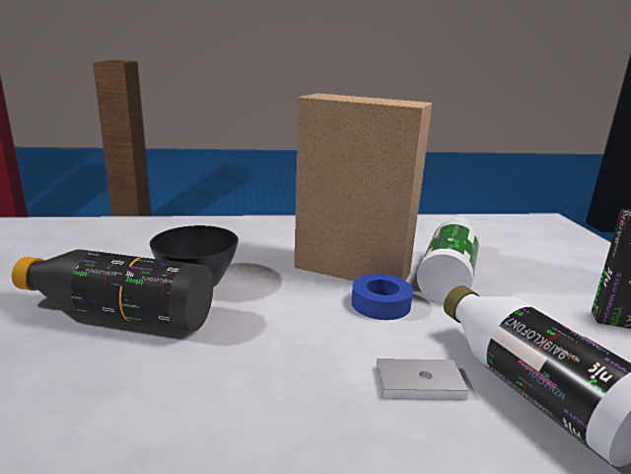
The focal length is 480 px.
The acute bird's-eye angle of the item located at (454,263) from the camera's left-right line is 69 deg.
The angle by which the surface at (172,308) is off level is 83 deg.
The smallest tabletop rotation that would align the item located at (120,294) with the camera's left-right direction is 12 deg.
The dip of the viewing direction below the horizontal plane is 22 deg.
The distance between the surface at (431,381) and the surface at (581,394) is 98 millimetres.
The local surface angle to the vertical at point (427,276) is 0 deg.
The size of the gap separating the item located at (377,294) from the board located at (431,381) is 69 millimetres.
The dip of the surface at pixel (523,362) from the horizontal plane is 74 deg.
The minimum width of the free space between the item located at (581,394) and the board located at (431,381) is 15 millimetres.
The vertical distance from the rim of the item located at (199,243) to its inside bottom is 43 millimetres.
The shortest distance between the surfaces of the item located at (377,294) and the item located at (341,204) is 6 millimetres.
